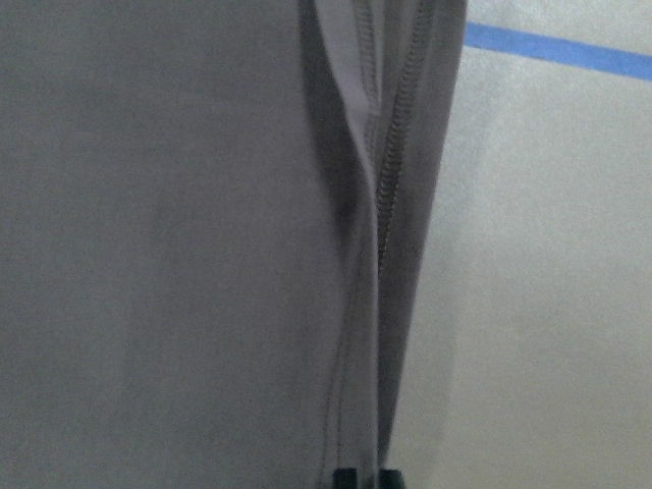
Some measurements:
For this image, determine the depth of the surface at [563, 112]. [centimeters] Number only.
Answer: 18.3
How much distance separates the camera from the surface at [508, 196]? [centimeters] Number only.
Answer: 18.0
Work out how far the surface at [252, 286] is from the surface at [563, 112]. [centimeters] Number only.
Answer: 13.8
